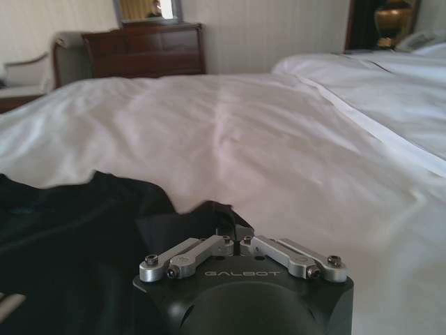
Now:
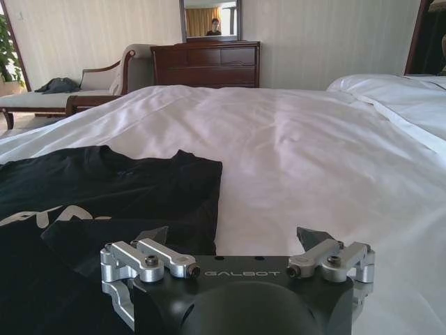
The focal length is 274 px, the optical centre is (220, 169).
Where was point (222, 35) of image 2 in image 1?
[162, 17]
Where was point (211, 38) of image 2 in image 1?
[149, 22]
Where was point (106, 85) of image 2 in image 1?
[35, 80]
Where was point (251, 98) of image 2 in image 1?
[191, 89]
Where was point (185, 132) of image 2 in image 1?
[111, 142]
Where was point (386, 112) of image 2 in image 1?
[330, 96]
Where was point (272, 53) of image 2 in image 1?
[216, 34]
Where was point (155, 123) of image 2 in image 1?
[76, 131]
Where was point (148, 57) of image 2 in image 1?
[81, 46]
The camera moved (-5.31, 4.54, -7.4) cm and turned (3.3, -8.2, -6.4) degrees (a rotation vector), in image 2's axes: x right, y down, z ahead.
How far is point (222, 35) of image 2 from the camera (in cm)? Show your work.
Match in image 1: (162, 17)
Lens distortion: small
Corrected for the turn = (162, 17) rotated by (-3.3, 8.2, 6.4) degrees = (219, 36)
Shift in x = 219 - 222 = -3 px, too small to triangulate
Estimated depth ≈ 316.3 cm
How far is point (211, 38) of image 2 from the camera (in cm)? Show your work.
Match in image 1: (149, 22)
Lens distortion: small
Corrected for the turn = (149, 22) rotated by (-3.3, 8.2, 6.4) degrees = (206, 40)
Shift in x = 206 - 211 = -5 px, too small to triangulate
Estimated depth ≈ 319.5 cm
